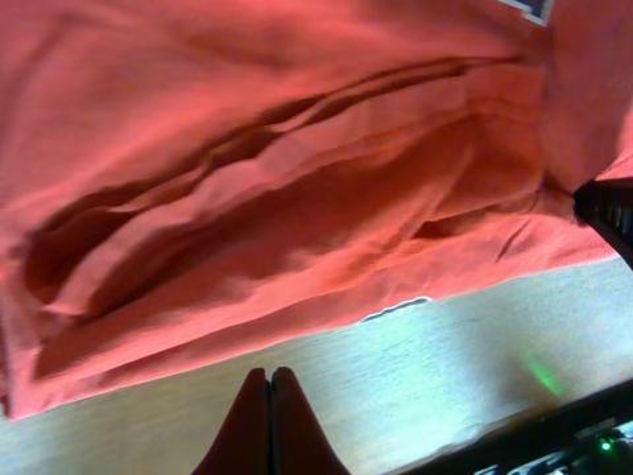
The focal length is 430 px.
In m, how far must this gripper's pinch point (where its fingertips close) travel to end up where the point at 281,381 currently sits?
0.01

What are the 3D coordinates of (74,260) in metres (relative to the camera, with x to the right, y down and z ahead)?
(-0.079, 0.008, 0.132)

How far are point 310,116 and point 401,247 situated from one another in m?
0.07

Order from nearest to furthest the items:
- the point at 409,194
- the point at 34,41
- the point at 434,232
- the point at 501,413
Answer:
1. the point at 34,41
2. the point at 409,194
3. the point at 434,232
4. the point at 501,413

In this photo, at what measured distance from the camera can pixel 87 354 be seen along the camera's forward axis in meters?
0.14

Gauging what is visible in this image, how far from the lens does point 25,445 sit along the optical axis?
204 millimetres

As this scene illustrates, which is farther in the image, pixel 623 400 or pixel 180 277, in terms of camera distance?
pixel 623 400

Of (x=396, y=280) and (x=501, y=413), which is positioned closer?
(x=396, y=280)

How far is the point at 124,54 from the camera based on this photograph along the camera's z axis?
4.34 inches

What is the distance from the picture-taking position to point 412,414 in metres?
0.33

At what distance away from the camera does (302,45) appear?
12.8cm

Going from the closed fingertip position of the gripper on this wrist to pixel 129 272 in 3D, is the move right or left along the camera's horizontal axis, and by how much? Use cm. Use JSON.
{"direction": "left", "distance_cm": 5.4}

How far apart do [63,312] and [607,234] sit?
9.36 inches

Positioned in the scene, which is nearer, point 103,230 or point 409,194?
point 103,230

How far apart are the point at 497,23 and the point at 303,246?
0.321 ft

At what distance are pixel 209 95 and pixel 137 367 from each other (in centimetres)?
11.5

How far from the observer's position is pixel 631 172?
0.24 meters

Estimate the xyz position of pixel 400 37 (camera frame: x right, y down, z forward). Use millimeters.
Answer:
(26, -63, 138)

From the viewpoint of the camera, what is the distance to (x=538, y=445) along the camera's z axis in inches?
16.62

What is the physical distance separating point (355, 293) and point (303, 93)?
101mm

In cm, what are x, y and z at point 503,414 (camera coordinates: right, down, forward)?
(16.5, 15.8, 39.4)

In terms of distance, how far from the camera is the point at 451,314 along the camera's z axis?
270 mm

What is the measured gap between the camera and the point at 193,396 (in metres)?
0.23

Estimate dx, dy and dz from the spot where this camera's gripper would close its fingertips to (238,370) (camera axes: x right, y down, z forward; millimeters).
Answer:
(-33, 38, 135)

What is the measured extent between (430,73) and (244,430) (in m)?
0.13

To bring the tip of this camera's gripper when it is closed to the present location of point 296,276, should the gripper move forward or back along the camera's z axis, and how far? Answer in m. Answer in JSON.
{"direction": "forward", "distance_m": 0.057}

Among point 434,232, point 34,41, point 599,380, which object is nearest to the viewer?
point 34,41
